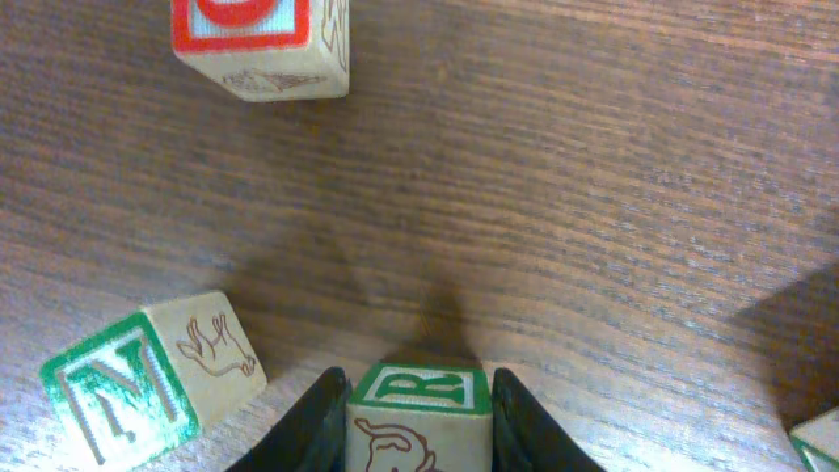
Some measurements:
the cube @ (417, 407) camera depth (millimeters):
82
